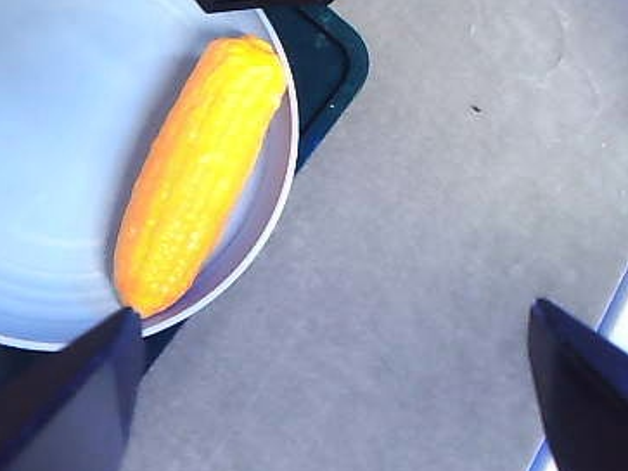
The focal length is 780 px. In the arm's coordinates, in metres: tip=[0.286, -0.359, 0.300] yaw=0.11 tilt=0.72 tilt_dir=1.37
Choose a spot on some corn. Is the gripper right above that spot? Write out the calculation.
Corn: pixel (199, 161)
Going straight down, the gripper lands at: (191, 377)
Offset right in the image ≈ -0.006 m
Offset up in the image ≈ 0.091 m
Image right, in the arm's axes = (cos(yaw), sin(yaw)) = (cos(0.11), sin(0.11)) = (0.994, 0.110)
Image up, in the arm's axes = (-sin(yaw), cos(yaw)) = (-0.110, 0.994)
Move = offset right × image right + offset up × image up = -0.006 × (0.994, 0.110) + 0.091 × (-0.110, 0.994) = (-0.016, 0.090) m
Target = tip + move = (0.286, -0.359) + (-0.016, 0.090) = (0.270, -0.269) m
Length of the move = √((-0.016)² + 0.090²) = 0.091 m
Lined up (within 0.02 m)? 0.091 ≥ 0.02, so no
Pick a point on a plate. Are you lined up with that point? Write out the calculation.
Plate: pixel (7, 66)
Going straight down, the gripper lands at: (191, 377)
Offset right in the image ≈ -0.097 m
Offset up in the image ≈ 0.143 m
Image right, in the arm's axes = (cos(yaw), sin(yaw)) = (cos(0.11), sin(0.11)) = (0.994, 0.110)
Image up, in the arm's axes = (-sin(yaw), cos(yaw)) = (-0.110, 0.994)
Move = offset right × image right + offset up × image up = -0.097 × (0.994, 0.110) + 0.143 × (-0.110, 0.994) = (-0.112, 0.131) m
Target = tip + move = (0.286, -0.359) + (-0.112, 0.131) = (0.174, -0.228) m
Length of the move = √((-0.112)² + 0.131²) = 0.172 m
Lined up (within 0.02 m)? 0.172 ≥ 0.02, so no
